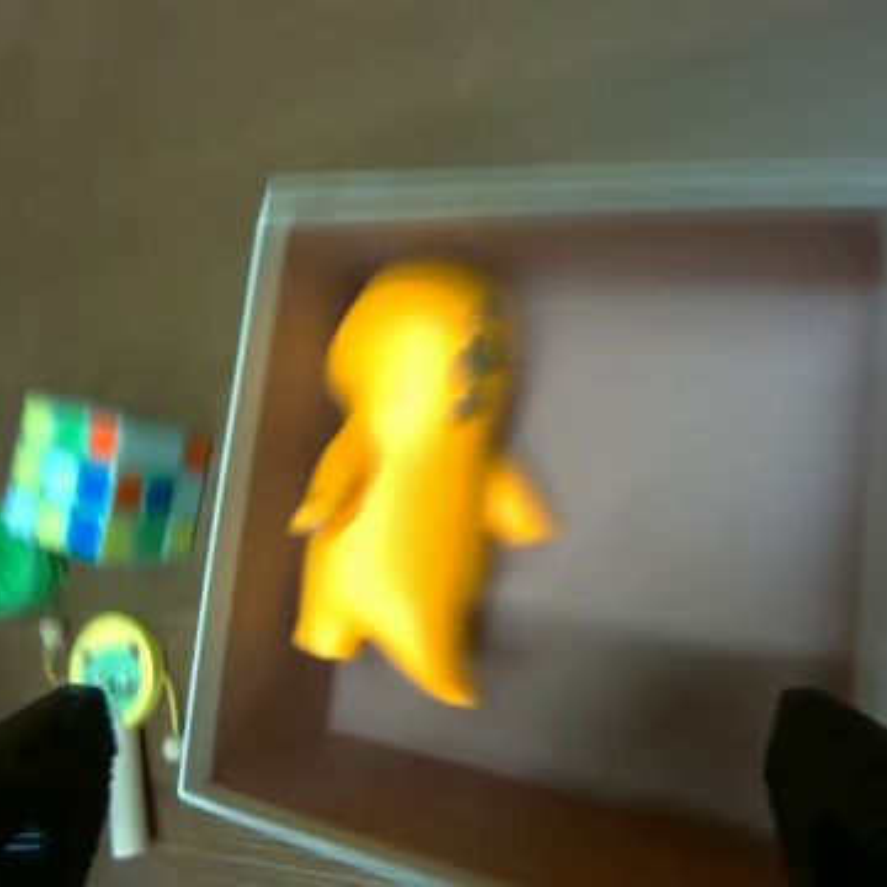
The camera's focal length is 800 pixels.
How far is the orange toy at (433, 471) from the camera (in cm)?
27.0
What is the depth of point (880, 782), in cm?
7.1
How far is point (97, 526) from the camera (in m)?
0.315
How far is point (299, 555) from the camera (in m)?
0.279
